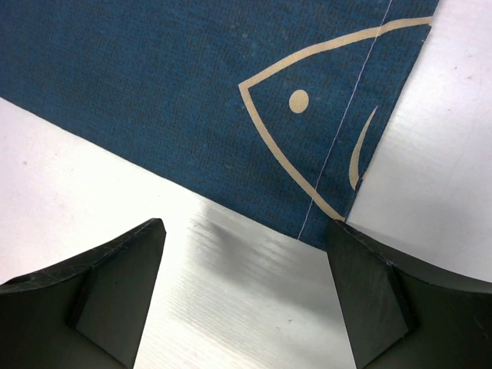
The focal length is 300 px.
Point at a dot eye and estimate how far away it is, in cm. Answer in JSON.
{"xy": [300, 98], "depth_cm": 14.9}
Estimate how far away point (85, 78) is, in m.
0.19
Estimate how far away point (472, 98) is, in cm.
12.8
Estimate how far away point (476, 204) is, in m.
0.13
